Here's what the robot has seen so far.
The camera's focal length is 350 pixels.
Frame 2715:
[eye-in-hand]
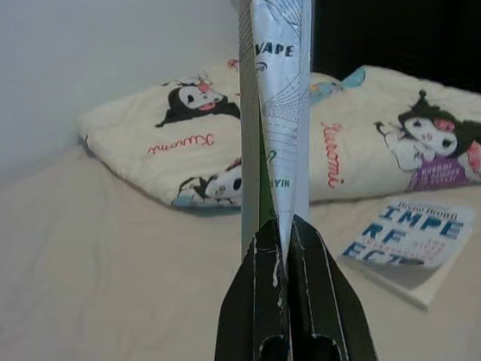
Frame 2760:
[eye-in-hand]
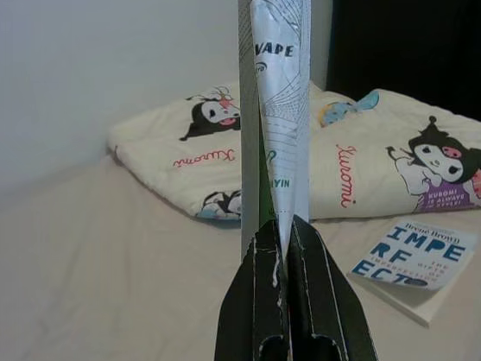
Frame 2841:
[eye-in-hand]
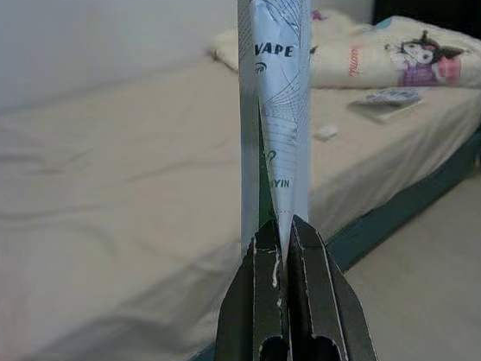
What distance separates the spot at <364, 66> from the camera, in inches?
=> That's 43.7 in.
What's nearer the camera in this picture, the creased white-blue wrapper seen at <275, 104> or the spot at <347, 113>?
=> the creased white-blue wrapper seen at <275, 104>
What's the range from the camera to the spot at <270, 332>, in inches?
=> The depth is 2.6 in.
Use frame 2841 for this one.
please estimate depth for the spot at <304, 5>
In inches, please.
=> 4.2 in.
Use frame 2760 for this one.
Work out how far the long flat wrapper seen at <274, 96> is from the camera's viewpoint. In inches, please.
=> The long flat wrapper seen at <274, 96> sits about 4.2 in away.
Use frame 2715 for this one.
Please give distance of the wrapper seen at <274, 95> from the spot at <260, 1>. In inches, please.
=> They're about 1.2 in apart.
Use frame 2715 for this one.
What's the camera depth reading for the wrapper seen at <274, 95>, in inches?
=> 4.2 in, roughly.
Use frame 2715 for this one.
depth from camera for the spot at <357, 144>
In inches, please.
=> It's about 26.5 in away.
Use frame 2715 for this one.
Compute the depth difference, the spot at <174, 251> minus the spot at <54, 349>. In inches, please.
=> It's 5.1 in farther away.
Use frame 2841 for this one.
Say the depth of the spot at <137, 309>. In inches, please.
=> Around 24.1 in.
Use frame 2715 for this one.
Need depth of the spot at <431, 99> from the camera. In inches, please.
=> That's 30.9 in.
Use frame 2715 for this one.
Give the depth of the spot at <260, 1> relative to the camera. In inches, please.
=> It's 4.3 in away.
